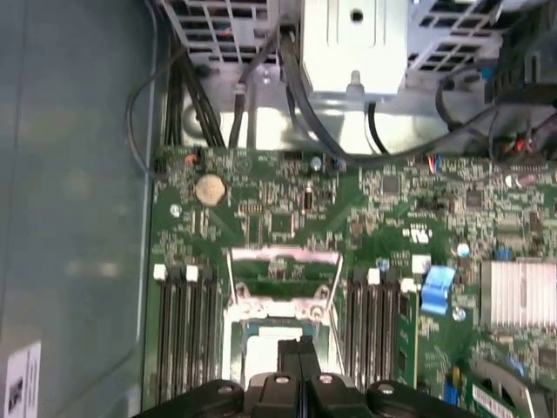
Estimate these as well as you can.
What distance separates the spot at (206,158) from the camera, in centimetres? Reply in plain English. Seen from the camera, the spot at (206,158) lies at a depth of 23.7 cm.
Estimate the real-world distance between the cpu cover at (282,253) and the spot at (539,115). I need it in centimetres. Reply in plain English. The vector from the cpu cover at (282,253) to the spot at (539,115) has a length of 20.2 cm.
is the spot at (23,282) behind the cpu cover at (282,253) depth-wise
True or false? false
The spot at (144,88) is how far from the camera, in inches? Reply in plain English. The camera sees the spot at (144,88) at a depth of 8.6 in.
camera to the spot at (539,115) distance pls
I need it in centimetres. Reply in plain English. The distance from the camera to the spot at (539,115) is 23.7 cm.
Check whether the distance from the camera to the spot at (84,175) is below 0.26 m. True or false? true
